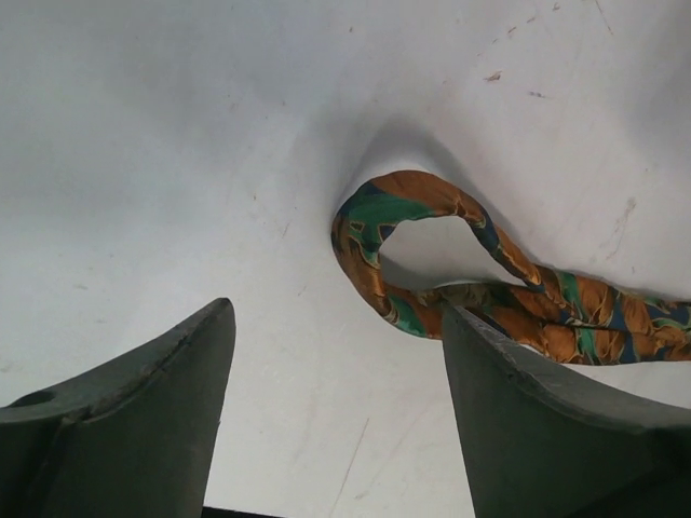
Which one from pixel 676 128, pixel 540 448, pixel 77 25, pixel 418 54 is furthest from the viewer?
pixel 676 128

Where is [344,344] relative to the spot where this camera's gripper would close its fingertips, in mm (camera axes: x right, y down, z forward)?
(3, 24, 80)

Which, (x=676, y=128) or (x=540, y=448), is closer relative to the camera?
(x=540, y=448)

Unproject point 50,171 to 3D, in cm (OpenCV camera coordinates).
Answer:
(-9.3, -2.8, 14.5)

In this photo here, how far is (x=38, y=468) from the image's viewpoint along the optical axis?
0.179ft

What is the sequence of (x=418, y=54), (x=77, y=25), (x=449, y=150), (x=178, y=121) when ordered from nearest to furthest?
(x=77, y=25) → (x=178, y=121) → (x=418, y=54) → (x=449, y=150)

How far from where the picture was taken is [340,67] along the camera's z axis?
17.6 centimetres

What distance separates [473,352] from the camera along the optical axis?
4.49 inches

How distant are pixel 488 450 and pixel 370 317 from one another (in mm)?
130

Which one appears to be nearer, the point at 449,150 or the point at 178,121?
the point at 178,121

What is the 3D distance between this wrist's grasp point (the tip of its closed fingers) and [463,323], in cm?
4.3

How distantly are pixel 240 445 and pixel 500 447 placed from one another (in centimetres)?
16.1

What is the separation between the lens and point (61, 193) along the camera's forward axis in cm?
14.9

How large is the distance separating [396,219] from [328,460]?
156 mm

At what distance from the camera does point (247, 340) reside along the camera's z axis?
0.203 meters

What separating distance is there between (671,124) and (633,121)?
3.8 cm

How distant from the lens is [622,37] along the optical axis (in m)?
0.237

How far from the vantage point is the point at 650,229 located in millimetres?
318

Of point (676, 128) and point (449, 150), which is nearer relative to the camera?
point (449, 150)

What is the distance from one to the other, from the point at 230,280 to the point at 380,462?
16.1 centimetres

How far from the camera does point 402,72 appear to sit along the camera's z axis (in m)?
0.188

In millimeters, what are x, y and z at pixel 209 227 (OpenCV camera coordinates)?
(-52, -12, 176)

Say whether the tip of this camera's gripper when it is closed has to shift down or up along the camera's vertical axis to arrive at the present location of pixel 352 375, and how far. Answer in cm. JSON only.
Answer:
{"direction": "down", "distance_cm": 4.2}

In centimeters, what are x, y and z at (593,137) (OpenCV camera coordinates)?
(13.7, -6.7, 25.6)

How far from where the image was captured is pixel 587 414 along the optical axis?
6.4cm

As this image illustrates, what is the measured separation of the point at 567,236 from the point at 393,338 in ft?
0.413

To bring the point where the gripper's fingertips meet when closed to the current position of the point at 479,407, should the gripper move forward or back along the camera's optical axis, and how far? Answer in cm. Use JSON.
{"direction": "back", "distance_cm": 4.0}
